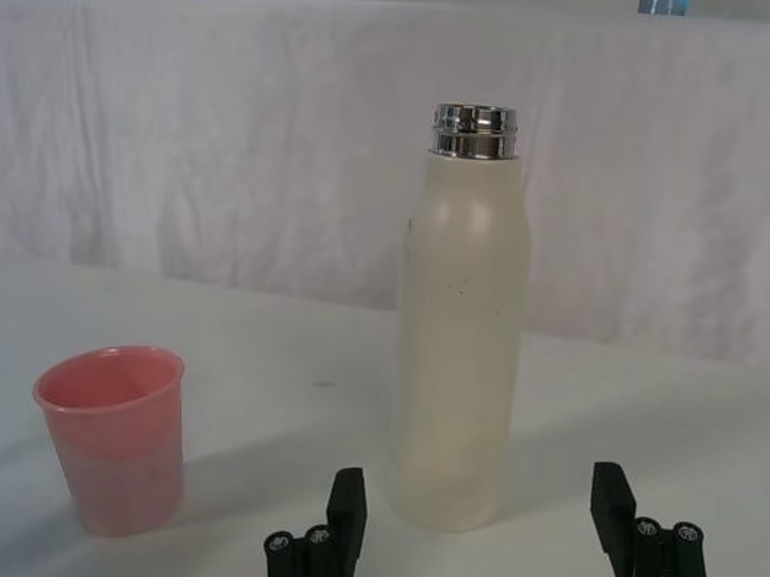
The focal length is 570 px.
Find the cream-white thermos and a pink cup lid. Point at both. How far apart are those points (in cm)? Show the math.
Cream-white thermos: at (465, 348), depth ≈ 27.9 cm
Pink cup lid: at (112, 438), depth ≈ 27.3 cm
Gap in the image plane ≈ 17.5 cm
Depth gap = 27.9 − 27.3 = 0.6 cm
Total distance = √(gap in the image plane² + depth gap²) = √(17.5² + 0.6²) = 17.5 cm
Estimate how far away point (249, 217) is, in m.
0.682
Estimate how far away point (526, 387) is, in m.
0.475
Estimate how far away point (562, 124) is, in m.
0.567
